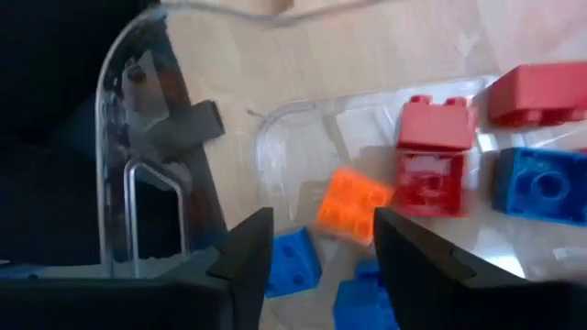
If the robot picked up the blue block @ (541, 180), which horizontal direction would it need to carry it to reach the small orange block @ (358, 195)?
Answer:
left
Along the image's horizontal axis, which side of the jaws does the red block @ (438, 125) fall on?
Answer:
right
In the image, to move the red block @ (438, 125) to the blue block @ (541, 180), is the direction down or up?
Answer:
down
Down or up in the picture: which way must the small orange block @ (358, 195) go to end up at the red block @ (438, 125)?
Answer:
up
